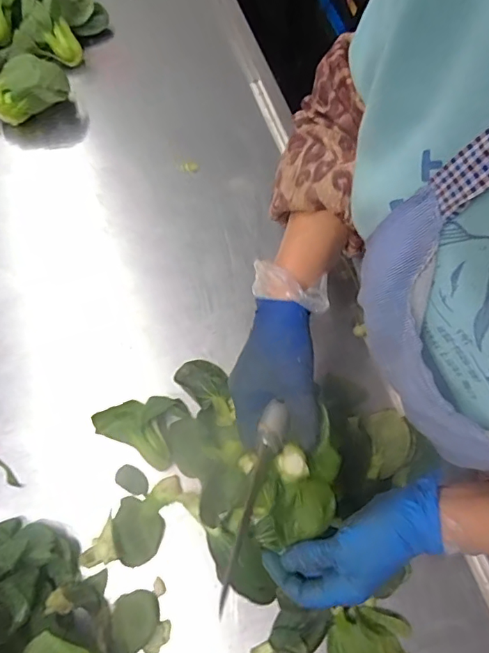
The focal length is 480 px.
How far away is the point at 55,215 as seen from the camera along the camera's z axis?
0.575 metres

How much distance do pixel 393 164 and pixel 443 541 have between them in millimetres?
262

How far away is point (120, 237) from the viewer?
56.2 centimetres

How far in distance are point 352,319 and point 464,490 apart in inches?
8.63

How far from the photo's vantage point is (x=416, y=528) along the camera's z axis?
337mm

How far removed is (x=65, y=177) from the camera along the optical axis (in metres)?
0.596

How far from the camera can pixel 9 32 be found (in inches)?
25.24

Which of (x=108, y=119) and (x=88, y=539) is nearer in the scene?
(x=88, y=539)

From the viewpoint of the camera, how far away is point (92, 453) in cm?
48.7

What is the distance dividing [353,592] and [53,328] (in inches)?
15.30

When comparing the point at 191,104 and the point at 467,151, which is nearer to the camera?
the point at 467,151

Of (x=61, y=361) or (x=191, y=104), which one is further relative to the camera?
(x=191, y=104)

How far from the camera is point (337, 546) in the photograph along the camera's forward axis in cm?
34.6

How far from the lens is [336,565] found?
349 mm

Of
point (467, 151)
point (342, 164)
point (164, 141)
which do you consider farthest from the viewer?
point (164, 141)

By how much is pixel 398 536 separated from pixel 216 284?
0.322 m

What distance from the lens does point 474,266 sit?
257 millimetres

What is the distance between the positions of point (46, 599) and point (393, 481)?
1.113ft

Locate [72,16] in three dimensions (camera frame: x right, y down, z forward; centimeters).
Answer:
(-23.2, -41.7, 63.5)

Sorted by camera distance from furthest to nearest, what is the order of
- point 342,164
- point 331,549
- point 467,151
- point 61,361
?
point 61,361, point 342,164, point 331,549, point 467,151

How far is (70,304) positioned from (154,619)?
32.5 centimetres

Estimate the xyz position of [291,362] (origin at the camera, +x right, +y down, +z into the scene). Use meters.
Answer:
(0.036, 0.027, 0.365)

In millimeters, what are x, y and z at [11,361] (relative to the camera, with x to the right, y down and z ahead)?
(-252, 37, 520)
